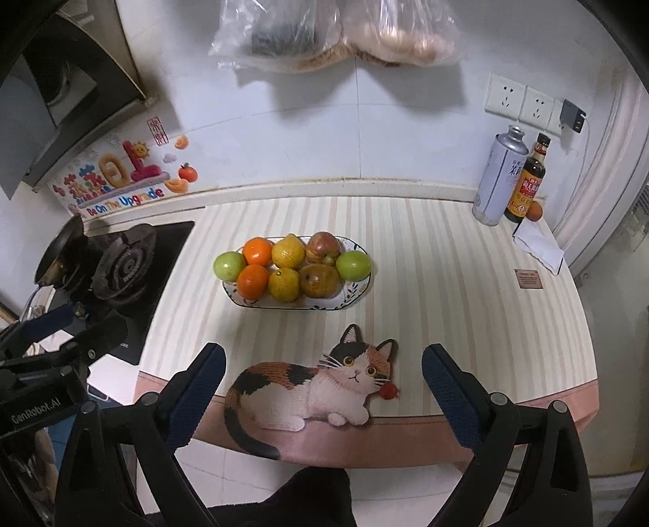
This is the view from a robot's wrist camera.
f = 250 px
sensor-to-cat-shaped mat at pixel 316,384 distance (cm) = 36.9
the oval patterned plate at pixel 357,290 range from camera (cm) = 42.9
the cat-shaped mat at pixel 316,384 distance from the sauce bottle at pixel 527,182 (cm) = 61.8
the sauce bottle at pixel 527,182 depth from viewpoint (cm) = 40.4
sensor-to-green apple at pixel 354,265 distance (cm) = 41.2
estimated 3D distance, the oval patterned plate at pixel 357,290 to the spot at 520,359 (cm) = 34.1
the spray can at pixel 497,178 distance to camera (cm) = 40.7
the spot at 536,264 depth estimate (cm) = 43.1
